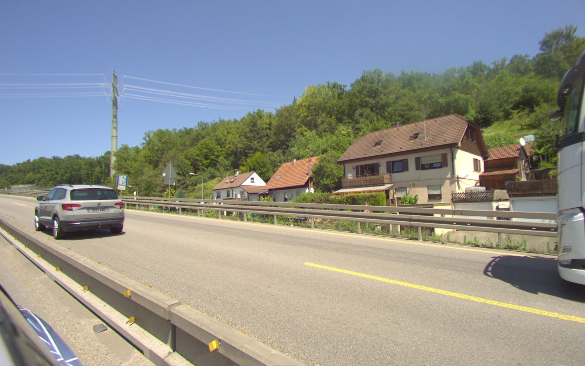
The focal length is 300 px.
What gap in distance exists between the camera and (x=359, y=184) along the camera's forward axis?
32.0 metres

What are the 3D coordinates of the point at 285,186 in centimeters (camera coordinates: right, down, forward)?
(-38, 65, 4454)

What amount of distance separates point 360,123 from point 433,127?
37.0 metres

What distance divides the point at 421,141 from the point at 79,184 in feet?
94.5

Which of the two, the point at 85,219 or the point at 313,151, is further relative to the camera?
the point at 313,151

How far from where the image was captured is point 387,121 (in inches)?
2512

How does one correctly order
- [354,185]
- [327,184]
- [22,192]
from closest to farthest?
[354,185] < [327,184] < [22,192]

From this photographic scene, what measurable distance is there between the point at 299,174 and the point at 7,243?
3758 cm

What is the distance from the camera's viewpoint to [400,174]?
30371 millimetres

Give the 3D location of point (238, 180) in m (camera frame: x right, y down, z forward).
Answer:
(-9.81, -0.28, 60.65)

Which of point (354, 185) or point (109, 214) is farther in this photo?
point (354, 185)

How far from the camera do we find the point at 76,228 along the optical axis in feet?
24.6

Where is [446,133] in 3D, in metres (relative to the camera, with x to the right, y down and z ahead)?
(14.98, -4.46, 28.68)

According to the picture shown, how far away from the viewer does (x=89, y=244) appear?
830cm

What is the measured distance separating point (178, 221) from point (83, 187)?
235 inches

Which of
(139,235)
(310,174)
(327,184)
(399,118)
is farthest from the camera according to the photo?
(399,118)

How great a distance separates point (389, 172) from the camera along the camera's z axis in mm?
31171

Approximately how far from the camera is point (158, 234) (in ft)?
32.8

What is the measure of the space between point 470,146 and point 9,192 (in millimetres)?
69815

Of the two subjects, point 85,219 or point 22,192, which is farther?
point 22,192

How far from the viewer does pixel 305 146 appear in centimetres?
5767

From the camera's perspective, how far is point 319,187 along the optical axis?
39053 mm

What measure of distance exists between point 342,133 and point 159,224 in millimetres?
60281
